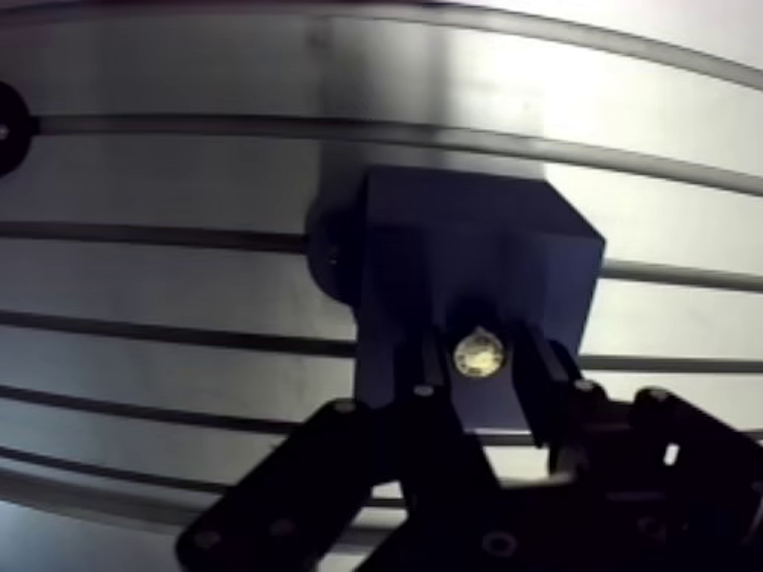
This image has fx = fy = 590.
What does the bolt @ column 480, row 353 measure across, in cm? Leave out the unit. 1.6
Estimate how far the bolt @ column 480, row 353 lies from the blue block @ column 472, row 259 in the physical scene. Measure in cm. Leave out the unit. 2.9
